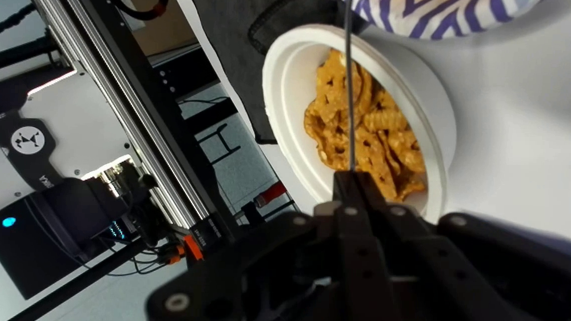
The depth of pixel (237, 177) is 243.4 cm.
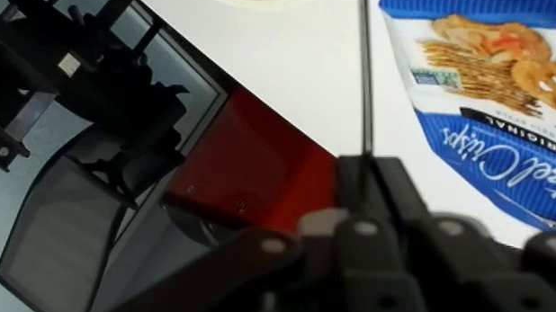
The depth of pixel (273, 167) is 213.7 cm.
